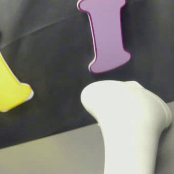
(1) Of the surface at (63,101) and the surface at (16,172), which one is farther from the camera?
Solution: The surface at (63,101)
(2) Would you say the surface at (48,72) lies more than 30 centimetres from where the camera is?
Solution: Yep
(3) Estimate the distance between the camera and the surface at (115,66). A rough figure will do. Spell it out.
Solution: Fifty centimetres
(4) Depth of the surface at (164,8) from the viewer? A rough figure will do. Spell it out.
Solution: Forty centimetres
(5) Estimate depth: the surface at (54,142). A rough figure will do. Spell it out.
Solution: Twenty-six centimetres
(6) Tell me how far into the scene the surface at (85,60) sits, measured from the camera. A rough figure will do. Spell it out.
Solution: Forty-nine centimetres
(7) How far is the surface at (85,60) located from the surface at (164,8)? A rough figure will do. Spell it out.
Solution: Thirty centimetres
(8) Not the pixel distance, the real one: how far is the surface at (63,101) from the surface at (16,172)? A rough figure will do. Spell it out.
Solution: Thirty-four centimetres
